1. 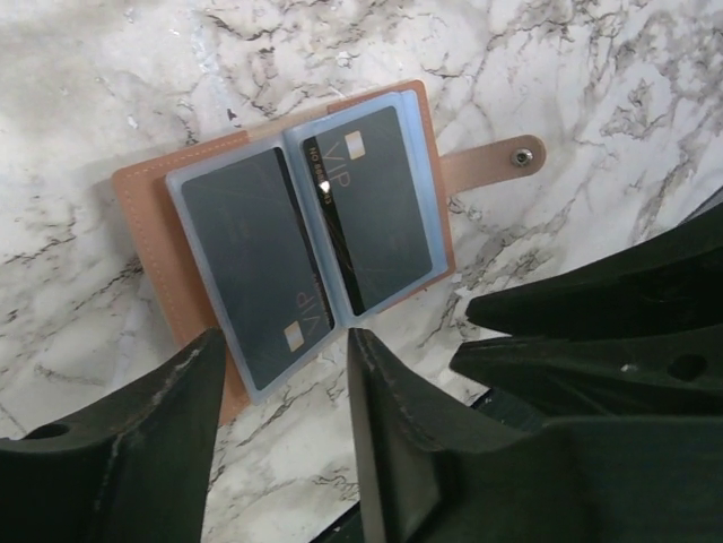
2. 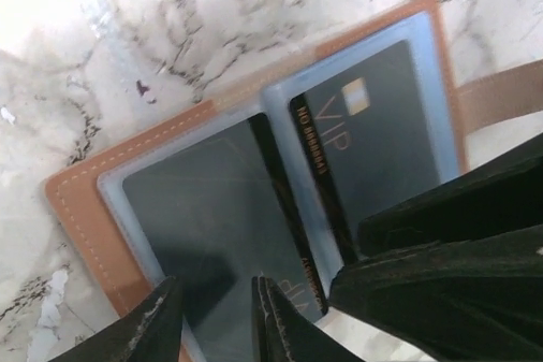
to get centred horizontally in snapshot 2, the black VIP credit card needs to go left.
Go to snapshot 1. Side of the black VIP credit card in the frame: left.
